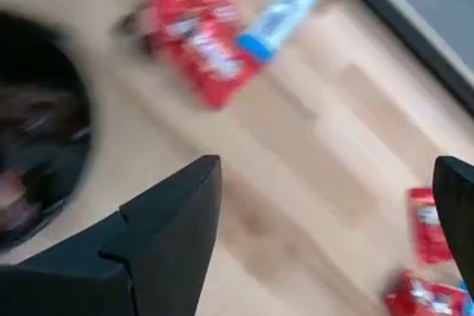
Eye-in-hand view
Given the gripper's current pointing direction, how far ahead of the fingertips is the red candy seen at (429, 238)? Around 24.4 centimetres
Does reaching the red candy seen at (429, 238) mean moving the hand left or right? Right
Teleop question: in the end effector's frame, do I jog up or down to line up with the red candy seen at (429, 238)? Down
